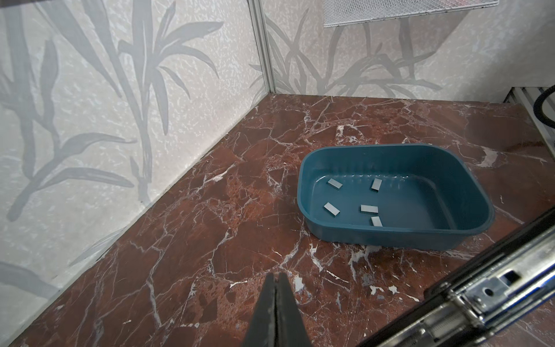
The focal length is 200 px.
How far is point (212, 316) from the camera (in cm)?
27.3
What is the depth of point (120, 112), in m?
0.40
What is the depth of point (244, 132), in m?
0.60
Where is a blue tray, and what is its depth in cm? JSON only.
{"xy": [434, 205], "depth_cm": 32.2}
